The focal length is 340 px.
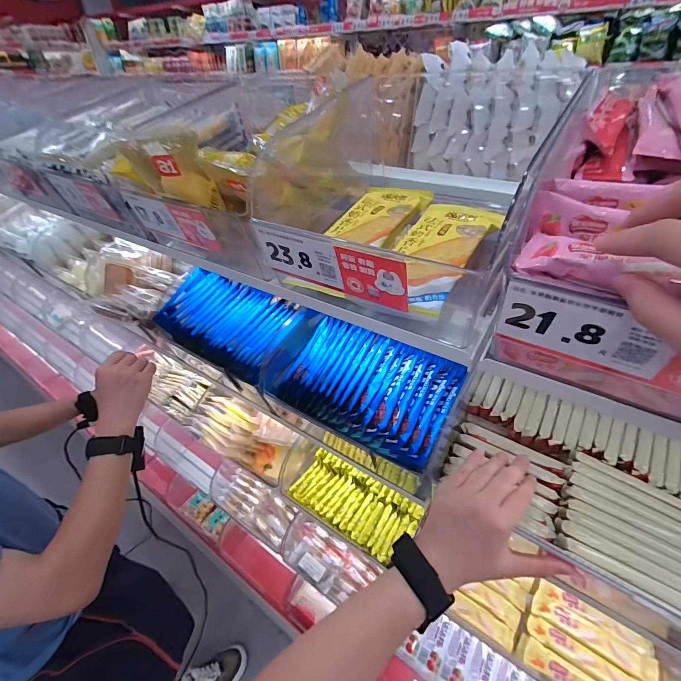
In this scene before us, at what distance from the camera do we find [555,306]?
8.91 inches

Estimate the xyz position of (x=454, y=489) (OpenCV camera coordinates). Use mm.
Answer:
(110, 144, 331)

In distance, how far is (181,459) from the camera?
1.096 m

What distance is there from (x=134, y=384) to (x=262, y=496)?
524 millimetres

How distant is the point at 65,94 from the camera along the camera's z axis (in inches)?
39.83

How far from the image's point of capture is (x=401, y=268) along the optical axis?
0.279 m

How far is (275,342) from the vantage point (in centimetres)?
49.3

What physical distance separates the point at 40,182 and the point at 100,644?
0.857 metres

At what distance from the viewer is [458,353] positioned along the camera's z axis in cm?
32.4

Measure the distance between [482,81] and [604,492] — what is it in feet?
1.842

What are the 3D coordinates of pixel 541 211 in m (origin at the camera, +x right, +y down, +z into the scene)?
(0.145, -0.093, 0.247)

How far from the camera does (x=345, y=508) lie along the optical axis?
0.619 metres

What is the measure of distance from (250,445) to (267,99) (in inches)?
26.65

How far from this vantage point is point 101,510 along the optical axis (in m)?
0.485

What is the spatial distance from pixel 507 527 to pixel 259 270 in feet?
1.211

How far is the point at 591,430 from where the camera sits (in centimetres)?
40.9

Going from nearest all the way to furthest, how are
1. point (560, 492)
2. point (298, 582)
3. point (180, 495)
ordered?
point (560, 492) < point (298, 582) < point (180, 495)

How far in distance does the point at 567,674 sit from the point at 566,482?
11.95 inches

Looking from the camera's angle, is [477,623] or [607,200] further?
[477,623]

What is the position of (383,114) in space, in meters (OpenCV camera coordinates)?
(0.071, -0.370, 0.562)

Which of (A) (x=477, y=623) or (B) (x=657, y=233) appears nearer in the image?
(B) (x=657, y=233)

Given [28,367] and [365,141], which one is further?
[28,367]

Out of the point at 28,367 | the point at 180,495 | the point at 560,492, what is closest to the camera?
the point at 560,492
